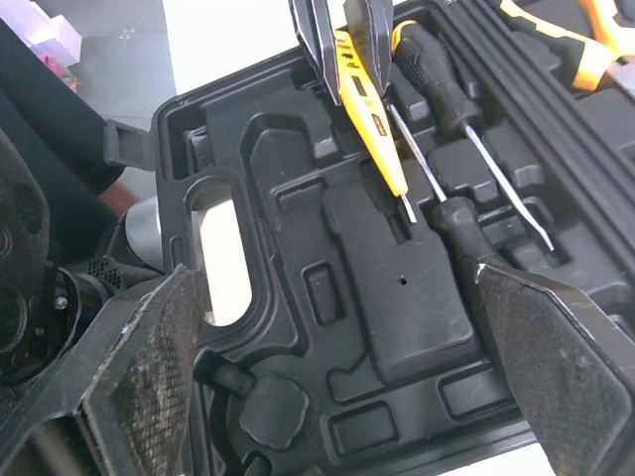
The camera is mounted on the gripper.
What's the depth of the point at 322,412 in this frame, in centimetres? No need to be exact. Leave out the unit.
16
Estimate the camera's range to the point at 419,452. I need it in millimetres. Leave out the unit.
137
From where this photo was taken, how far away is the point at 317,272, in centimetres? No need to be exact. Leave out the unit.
19
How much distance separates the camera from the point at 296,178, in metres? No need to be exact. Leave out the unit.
0.21
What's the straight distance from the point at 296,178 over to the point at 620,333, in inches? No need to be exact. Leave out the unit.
7
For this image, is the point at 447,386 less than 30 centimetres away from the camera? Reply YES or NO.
YES
